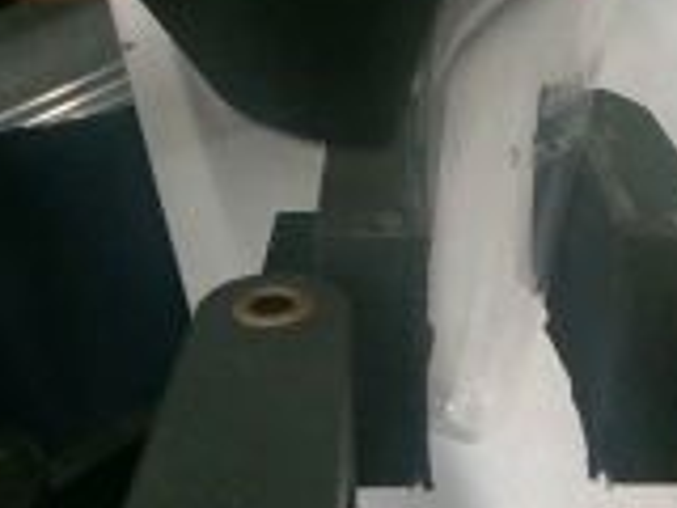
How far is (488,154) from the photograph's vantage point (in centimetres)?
8.2

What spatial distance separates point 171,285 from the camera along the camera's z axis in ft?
1.020

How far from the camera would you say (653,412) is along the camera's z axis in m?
0.081

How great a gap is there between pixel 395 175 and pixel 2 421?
0.240 meters

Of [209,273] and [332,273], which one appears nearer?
[332,273]

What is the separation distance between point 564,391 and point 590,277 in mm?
116

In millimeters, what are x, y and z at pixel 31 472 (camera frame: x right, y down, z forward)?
(-20, 14, 64)

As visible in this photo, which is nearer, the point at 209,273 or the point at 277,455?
the point at 277,455

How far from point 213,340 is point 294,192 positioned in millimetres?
178

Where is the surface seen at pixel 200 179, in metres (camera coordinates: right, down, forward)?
(-0.038, -0.021, 0.262)

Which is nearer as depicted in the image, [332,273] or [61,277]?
[332,273]

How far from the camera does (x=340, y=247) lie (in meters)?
0.079

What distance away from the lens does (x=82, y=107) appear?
50.51 inches

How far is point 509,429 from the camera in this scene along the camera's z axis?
193 mm

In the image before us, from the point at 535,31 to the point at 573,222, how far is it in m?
0.024

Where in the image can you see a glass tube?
(518, 65)

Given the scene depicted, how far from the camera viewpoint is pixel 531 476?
187mm

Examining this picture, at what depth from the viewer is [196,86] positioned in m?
0.285
